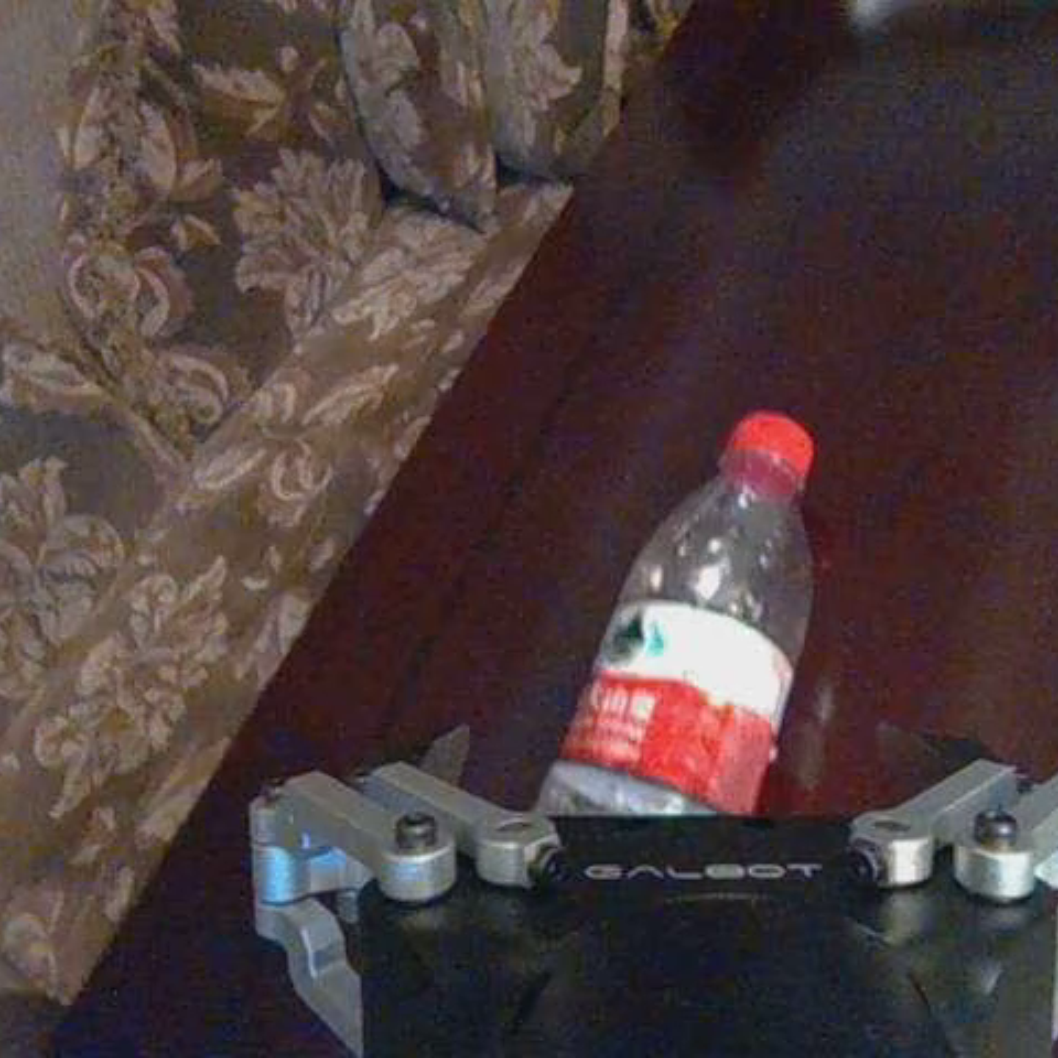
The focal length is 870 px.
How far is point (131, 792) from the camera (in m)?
0.910
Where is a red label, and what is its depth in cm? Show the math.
Location: (655, 728)
Endpoints: (579, 705), (765, 768)
Apparent span = sqrt((765 - 579)^2 + (768 - 705)^2) = 196 px
Actual span ≈ 6.1 cm
Distance from the camera = focal length * actual span / apparent span = 870 * 6.1 / 196 = 27.1 cm
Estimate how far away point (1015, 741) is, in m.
0.281
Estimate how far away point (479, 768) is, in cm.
34.2
